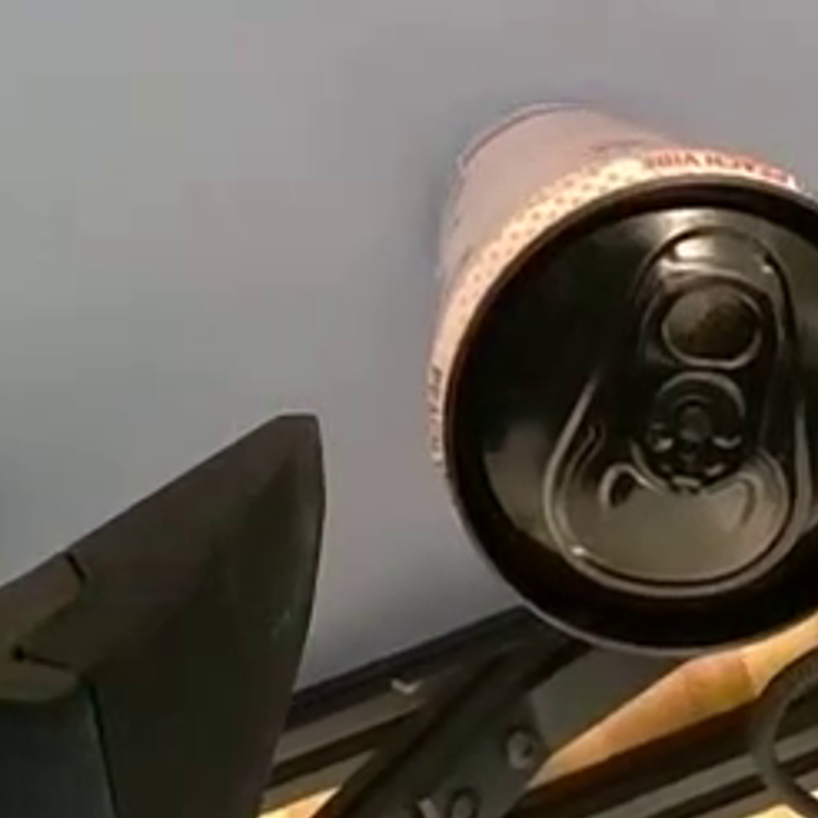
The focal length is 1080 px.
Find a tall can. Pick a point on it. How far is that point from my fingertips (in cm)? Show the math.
Where the fingertips would meet: pixel (672, 488), depth ≈ 10.9 cm
Tall can: pixel (676, 354), depth ≈ 11.3 cm
Forward = object depth − fingertip depth = 11.3 − 10.9 = 0.4 cm
Right of the fingertips ≈ 0.1 cm
Down from the fingertips ≈ -1.3 cm
Straight-line distance = √(forward² + right² + down²) = √(0.4² + 0.1² + (-1.3)²) = 1.4 cm
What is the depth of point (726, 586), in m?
0.122
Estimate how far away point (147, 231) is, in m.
0.247
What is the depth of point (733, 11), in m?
0.253
